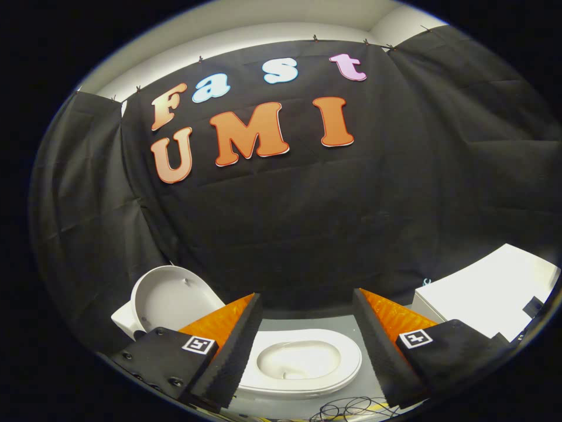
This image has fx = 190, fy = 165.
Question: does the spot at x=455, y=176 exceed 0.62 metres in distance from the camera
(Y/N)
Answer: Y

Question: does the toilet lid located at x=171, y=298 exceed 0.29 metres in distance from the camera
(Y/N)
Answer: Y

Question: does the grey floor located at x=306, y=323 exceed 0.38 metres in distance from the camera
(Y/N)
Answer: Y

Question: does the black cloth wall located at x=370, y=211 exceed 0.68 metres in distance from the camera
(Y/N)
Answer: Y

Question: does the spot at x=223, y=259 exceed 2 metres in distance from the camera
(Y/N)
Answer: N

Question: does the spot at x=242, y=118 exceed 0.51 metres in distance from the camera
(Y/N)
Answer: Y

